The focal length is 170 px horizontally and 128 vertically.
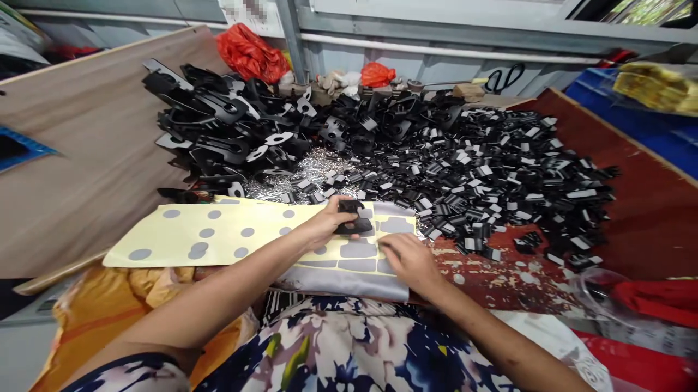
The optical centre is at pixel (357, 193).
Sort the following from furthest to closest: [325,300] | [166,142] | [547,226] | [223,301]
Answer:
[547,226] > [166,142] > [325,300] > [223,301]

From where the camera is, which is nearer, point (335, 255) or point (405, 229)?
point (335, 255)

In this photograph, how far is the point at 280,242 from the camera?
0.255 m

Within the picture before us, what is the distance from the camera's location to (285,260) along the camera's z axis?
0.853ft

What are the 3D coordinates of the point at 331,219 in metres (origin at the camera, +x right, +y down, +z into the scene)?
(-0.044, 0.057, 0.285)

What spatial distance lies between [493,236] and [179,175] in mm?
811

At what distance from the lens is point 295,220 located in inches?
15.96

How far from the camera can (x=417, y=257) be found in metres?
0.283

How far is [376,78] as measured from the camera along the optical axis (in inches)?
23.22

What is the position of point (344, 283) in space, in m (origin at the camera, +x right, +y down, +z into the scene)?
(-0.027, 0.231, 0.331)

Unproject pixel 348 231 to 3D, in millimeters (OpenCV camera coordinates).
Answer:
(-18, 94, 324)

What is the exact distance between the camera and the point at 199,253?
1.119 ft

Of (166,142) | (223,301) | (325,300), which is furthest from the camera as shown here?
(166,142)

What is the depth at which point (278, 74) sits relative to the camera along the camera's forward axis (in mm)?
610

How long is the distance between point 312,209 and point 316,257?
0.468ft

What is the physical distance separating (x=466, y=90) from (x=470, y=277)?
0.781 m

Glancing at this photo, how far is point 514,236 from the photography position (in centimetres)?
43.1

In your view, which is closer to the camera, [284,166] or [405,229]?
[405,229]

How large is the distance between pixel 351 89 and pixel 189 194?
2.209ft

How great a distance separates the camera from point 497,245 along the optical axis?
414 mm

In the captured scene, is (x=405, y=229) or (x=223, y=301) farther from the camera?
(x=405, y=229)

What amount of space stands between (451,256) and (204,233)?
555mm

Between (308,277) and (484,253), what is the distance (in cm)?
39.3
